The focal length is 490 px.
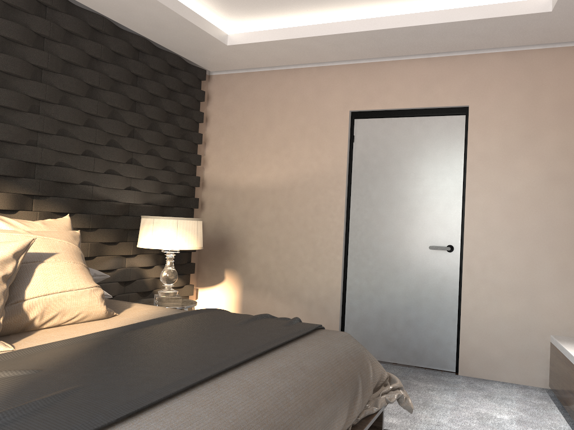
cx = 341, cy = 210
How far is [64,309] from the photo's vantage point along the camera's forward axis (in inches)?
80.1

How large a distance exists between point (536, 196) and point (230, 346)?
2663 millimetres

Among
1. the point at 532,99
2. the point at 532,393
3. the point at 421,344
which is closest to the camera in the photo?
the point at 532,393

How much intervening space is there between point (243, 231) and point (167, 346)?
9.21 ft

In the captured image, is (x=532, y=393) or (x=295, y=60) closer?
(x=532, y=393)

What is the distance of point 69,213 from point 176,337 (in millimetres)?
1844

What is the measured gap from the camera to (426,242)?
3.98m

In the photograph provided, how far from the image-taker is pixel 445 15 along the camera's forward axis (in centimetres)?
332

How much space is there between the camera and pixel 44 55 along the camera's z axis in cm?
306

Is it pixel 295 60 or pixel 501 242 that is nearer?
pixel 501 242

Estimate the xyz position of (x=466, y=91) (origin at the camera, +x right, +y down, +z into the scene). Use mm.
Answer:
(986, -932, 3871)

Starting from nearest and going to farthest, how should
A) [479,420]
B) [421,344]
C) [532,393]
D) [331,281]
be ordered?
1. [479,420]
2. [532,393]
3. [421,344]
4. [331,281]

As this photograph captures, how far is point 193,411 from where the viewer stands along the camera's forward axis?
4.37ft

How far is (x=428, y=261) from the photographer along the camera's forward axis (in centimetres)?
397

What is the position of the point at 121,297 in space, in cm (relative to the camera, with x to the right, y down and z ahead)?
(-166, 66, 372)

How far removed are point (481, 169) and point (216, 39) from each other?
2286 millimetres

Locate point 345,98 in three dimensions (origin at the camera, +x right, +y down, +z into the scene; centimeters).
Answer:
(4, -96, 424)

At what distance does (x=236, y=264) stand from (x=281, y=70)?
72.0 inches

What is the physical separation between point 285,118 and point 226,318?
2.51 meters

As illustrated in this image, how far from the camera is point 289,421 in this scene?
1.53 meters

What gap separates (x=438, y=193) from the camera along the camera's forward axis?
3965 millimetres

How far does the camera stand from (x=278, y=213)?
4.43 meters

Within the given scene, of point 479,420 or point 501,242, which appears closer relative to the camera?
point 479,420
